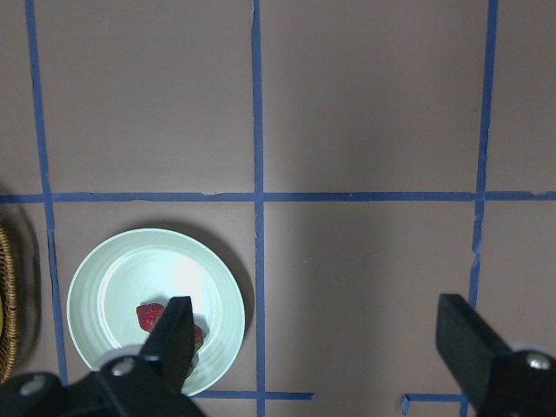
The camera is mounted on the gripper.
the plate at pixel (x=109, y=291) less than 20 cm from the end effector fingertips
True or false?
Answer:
False.
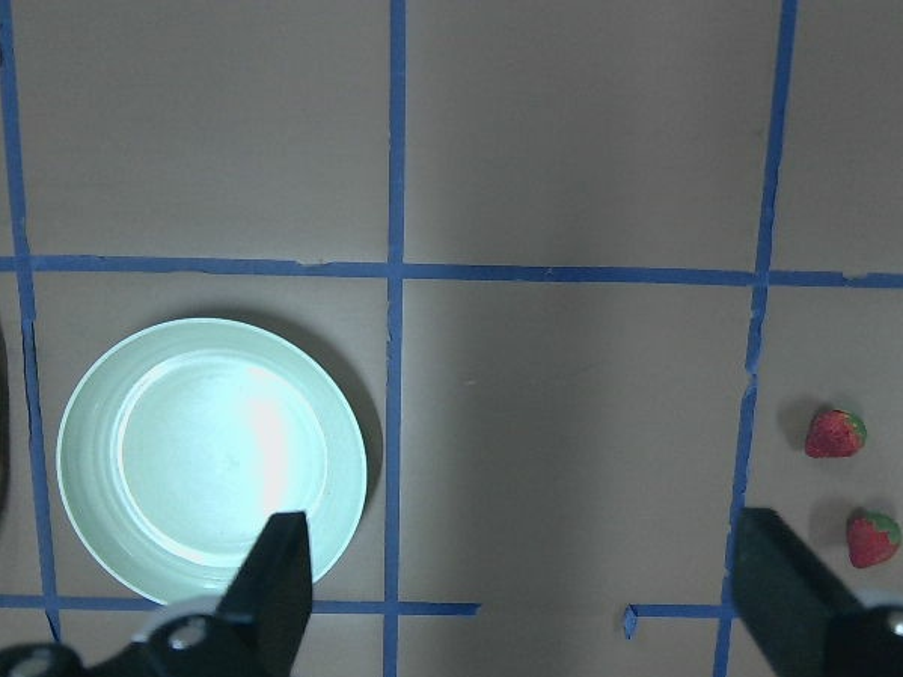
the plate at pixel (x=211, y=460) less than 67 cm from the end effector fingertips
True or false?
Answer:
True.
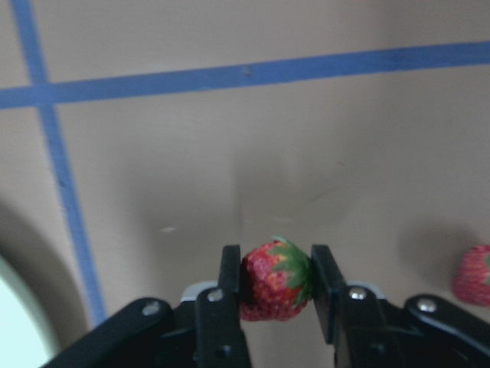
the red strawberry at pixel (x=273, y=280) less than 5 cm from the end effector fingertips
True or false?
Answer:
True.
